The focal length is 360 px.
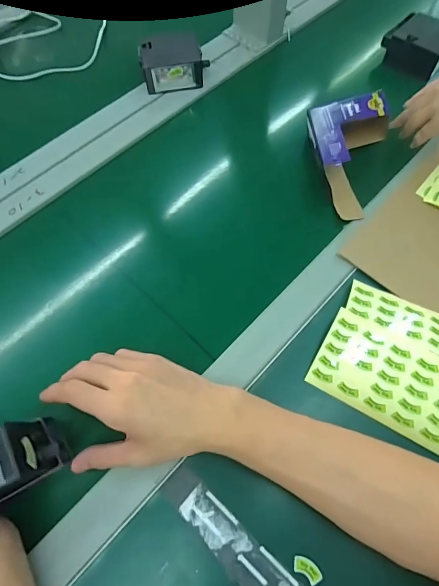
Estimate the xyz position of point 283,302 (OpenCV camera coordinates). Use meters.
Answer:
(0.071, 0.010, 0.399)

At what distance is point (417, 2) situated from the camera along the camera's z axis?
130.8 centimetres

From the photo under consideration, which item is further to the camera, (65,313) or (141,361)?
(65,313)

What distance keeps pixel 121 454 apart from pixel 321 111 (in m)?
0.452

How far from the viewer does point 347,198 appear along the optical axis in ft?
1.509

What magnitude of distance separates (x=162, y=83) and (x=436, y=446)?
578 mm

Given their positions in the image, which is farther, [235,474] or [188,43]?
[188,43]

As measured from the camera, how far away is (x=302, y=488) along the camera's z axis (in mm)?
283

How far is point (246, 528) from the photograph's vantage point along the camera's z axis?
0.306 metres

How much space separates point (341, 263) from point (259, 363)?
0.494ft

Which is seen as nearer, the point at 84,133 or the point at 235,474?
the point at 235,474

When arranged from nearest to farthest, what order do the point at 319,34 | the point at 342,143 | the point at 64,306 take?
the point at 342,143 → the point at 64,306 → the point at 319,34

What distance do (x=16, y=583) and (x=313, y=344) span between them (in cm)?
30.6

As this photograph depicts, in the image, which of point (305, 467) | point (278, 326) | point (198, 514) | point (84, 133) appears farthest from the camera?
point (84, 133)

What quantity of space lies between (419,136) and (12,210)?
1.718 ft

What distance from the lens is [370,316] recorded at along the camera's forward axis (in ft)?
1.208

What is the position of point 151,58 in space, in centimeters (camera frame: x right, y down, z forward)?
(-10.0, -34.4, 53.5)

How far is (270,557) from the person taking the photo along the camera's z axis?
0.976ft

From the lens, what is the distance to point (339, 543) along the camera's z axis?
29.7 centimetres

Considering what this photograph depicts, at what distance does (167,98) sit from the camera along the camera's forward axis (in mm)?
550

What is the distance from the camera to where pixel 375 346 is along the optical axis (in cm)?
35.1

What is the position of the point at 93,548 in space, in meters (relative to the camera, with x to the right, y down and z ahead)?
(-0.105, 0.213, 0.304)

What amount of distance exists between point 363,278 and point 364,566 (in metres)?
0.263
